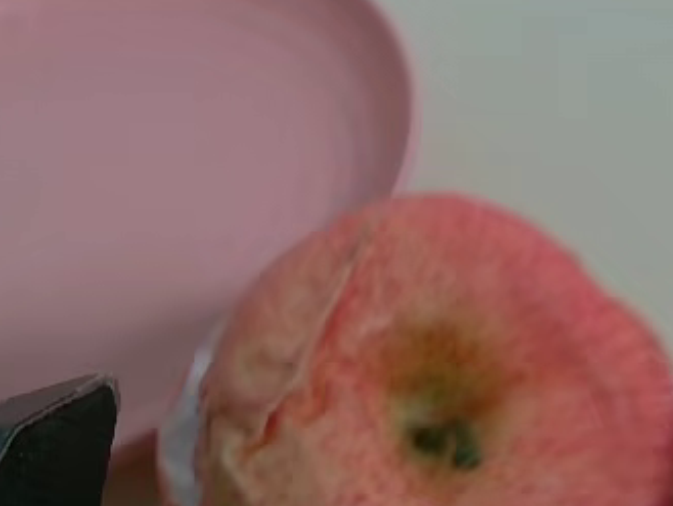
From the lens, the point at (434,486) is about 8.3 centimetres away.
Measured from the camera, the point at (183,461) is 9.0 centimetres away.
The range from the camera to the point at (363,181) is 19.5 centimetres.
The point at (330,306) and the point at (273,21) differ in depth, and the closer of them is the point at (330,306).
